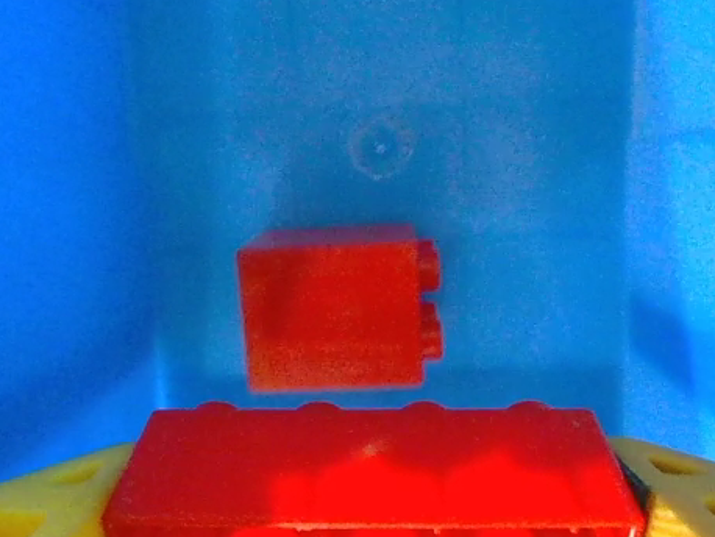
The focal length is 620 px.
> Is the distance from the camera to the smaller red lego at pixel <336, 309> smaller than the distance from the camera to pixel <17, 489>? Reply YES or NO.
NO
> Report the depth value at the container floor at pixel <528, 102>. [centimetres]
15.1
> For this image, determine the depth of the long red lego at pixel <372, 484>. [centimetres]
7.2
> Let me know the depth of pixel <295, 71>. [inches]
6.0
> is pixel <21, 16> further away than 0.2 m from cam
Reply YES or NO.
NO
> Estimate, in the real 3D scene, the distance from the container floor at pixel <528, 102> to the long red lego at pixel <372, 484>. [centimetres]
11.1
